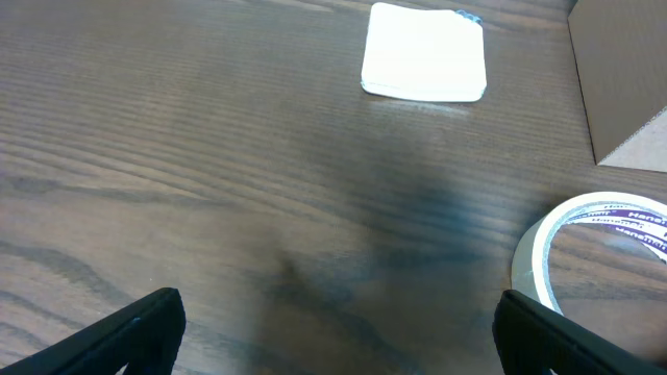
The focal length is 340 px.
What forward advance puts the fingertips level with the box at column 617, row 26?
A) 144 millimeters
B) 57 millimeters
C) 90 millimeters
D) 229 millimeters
A
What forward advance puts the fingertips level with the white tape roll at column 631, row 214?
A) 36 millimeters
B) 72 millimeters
B
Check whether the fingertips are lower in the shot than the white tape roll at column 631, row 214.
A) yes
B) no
A
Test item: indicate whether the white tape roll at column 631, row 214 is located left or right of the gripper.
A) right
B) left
A
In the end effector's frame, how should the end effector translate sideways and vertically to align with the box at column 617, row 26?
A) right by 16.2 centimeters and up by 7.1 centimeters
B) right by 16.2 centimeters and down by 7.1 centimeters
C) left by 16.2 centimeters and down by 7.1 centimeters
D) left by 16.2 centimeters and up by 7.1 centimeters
A
